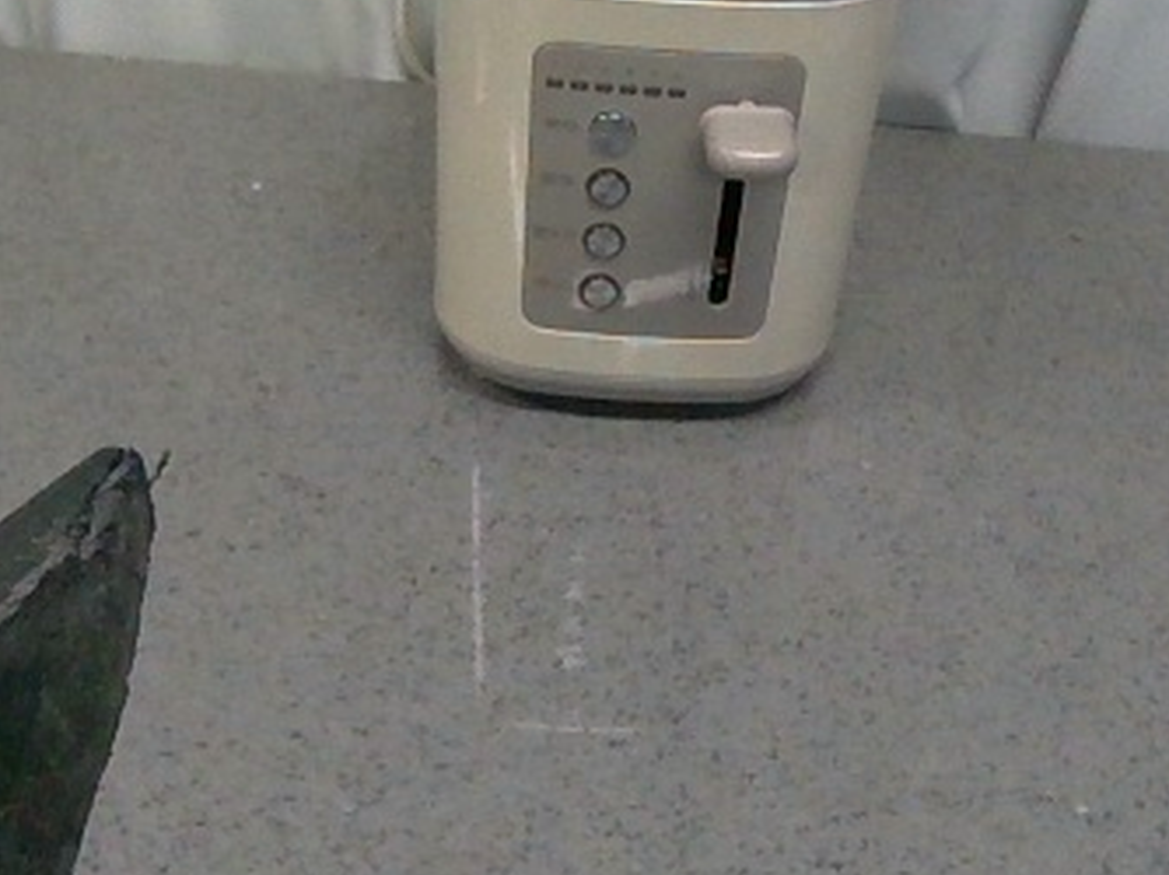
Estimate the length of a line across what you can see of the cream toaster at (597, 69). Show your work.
Physical size: about 14.3 cm
Edges: (437, 64), (881, 79)
Size in pixels = sqrt((881 - 437)^2 + (79 - 64)^2) = 444 px
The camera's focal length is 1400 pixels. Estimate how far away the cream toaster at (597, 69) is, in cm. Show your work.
Distance = focal length * physical size / size in pixels = 1400 * 14.3 / 444 = 45.1 cm
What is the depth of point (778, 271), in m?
0.475
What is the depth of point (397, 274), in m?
0.590
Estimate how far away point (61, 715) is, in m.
0.085
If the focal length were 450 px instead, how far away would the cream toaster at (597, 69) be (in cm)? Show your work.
Distance = focal length * physical size / size in pixels = 450 * 14.3 / 444 = 14.5 cm
